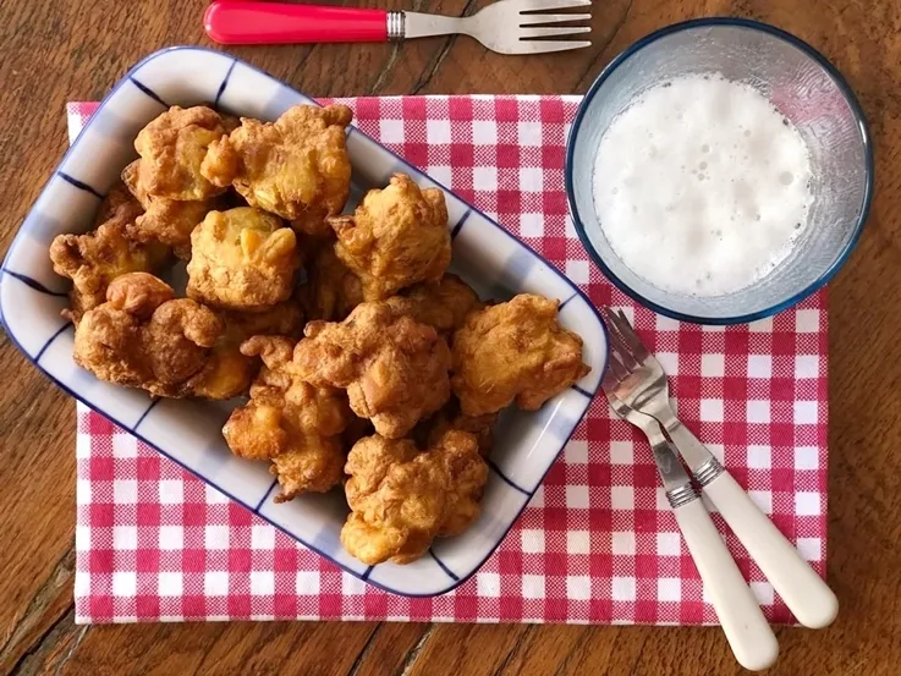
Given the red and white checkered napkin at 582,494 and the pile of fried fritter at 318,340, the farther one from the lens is the red and white checkered napkin.
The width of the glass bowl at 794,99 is 4.8 in.
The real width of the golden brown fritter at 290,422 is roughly 1.9 in.
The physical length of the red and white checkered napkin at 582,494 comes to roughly 13.1 in.
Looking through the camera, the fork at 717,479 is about 23.7 in away.
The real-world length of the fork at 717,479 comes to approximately 6.5 in.
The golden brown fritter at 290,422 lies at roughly 20.6 in from the camera.
